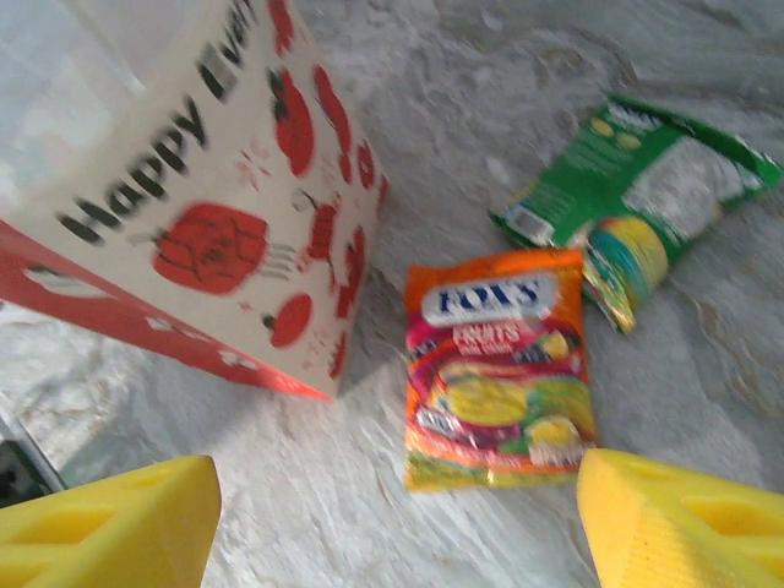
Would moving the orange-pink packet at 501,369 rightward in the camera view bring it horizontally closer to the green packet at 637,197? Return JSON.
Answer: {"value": "yes"}
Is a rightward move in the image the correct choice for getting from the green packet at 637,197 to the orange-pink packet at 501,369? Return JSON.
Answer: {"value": "no"}
